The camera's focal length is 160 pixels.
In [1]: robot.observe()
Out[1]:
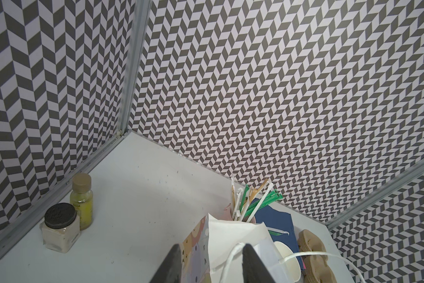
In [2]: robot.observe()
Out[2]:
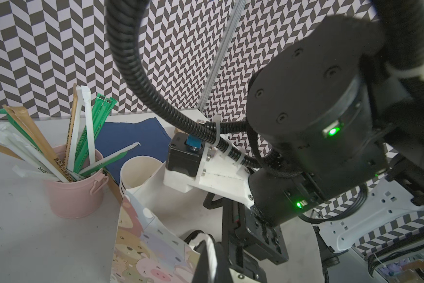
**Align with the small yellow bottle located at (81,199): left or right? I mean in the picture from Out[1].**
left

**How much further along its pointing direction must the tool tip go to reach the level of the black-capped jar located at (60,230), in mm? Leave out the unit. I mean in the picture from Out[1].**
144

